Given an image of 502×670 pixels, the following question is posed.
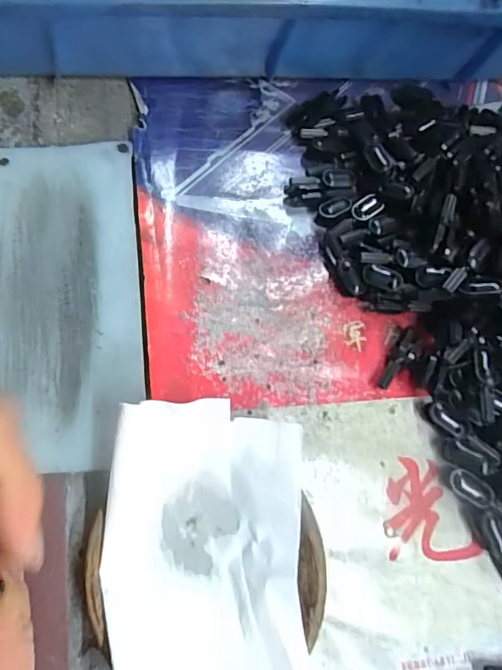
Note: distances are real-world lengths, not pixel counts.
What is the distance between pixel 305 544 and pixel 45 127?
290mm

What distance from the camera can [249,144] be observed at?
1.097 feet

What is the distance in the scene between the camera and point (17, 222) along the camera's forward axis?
269 millimetres

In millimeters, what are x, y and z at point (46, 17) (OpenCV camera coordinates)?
(-116, -181, 238)

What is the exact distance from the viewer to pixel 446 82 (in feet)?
1.254

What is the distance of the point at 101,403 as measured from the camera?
260mm

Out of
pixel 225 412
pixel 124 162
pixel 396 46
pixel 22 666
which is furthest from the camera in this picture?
pixel 396 46

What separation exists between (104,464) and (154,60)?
0.837ft

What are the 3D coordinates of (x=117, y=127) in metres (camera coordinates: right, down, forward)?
(-0.093, -0.145, 0.310)

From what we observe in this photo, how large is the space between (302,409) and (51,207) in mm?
190

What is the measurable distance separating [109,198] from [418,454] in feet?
0.762

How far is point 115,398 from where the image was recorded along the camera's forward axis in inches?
10.33

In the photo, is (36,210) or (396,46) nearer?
(36,210)

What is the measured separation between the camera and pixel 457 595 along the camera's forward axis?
298mm

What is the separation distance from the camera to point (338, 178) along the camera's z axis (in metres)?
0.332

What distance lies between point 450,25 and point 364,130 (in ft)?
0.255

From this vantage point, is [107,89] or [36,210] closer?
[36,210]

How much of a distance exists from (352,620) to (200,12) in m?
0.333

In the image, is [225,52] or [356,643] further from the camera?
[225,52]

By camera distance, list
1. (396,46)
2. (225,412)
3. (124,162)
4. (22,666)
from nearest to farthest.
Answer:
(22,666) → (225,412) → (124,162) → (396,46)

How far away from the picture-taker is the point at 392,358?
0.313 meters

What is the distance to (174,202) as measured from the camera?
307 millimetres

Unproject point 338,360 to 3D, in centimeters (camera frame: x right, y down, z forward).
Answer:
(4.6, 1.0, 31.2)
